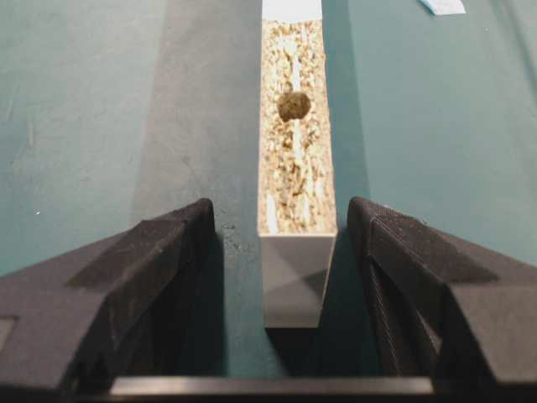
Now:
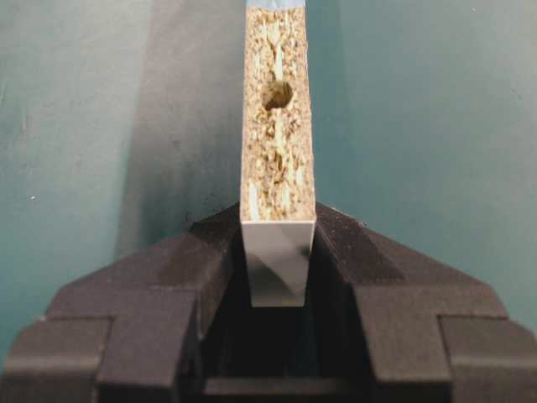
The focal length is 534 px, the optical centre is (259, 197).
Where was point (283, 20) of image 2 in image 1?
[299, 32]
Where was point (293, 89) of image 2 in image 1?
[311, 100]
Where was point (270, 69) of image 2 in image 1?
[287, 80]
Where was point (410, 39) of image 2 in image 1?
[423, 59]
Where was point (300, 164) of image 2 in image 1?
[320, 176]
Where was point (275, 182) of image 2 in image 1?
[294, 194]
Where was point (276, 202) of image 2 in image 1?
[295, 214]
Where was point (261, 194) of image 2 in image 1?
[279, 206]
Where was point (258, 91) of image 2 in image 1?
[275, 102]
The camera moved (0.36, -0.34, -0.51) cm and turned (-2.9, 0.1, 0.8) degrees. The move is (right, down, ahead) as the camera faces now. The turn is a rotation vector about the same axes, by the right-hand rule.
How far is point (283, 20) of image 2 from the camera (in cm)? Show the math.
In image 1: (299, 32)
Lens distortion: small
Without the rotation = (299, 32) rotated by (2.9, -0.1, -0.8) degrees = (296, 1)
Disparity in y = 1 - 20 = -19 px
Pixels from centre = 1 - 197 = -196 px
Depth = (focal length * move down - pixels from centre * move ahead) / disparity = (534 * (-0.34) - (-196) * (-0.51)) / (-19) = (-181.56 - 99.96) / (-19) = -281.52 / (-19) = 14.8 cm
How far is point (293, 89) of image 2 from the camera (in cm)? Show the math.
In image 1: (311, 100)
Lens distortion: small
Without the rotation = (311, 100) rotated by (2.9, -0.1, -0.8) degrees = (309, 71)
Disparity in y = 71 - 89 = -18 px
Pixels from centre = 71 - 197 = -126 px
Depth = (focal length * move down - pixels from centre * move ahead) / disparity = (534 * (-0.34) - (-126) * (-0.51)) / (-18) = (-181.56 - 64.26) / (-18) = -245.82 / (-18) = 13.7 cm
